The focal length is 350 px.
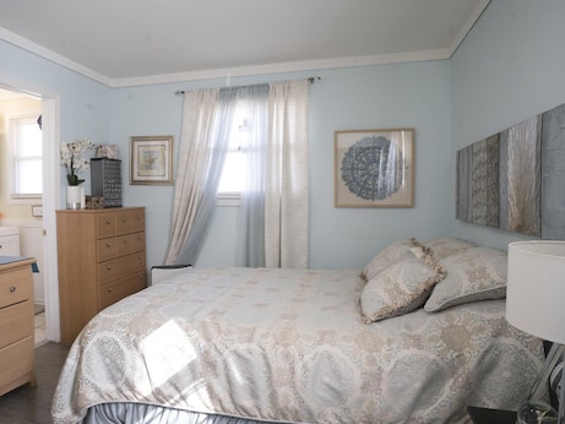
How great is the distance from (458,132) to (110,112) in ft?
11.7

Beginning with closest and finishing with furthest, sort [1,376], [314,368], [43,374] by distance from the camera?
[314,368], [1,376], [43,374]

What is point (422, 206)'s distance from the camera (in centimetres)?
338

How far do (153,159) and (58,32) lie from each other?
4.81 feet

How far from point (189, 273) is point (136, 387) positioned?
3.89 ft

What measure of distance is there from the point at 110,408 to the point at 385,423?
1.32m

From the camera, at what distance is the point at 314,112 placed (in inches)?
137

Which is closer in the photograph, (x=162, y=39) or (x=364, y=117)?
(x=162, y=39)

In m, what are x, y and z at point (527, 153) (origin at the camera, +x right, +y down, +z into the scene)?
(1.18, -0.28, 1.80)

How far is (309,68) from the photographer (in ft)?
11.3

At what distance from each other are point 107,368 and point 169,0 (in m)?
2.29

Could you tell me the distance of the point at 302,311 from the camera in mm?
1910

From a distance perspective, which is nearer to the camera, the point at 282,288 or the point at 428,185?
the point at 282,288

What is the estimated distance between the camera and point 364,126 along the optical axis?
135 inches

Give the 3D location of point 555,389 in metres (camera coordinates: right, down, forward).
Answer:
(1.00, 0.65, 1.39)

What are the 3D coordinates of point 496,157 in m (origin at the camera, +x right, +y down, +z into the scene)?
(1.25, -0.32, 2.17)

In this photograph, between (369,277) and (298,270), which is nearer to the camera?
(369,277)

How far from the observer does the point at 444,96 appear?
331cm

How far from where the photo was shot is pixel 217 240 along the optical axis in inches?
146

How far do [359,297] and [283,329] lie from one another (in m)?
0.66

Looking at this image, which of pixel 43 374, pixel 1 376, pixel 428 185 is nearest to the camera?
pixel 1 376

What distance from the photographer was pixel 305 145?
136 inches

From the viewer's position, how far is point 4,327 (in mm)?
2142
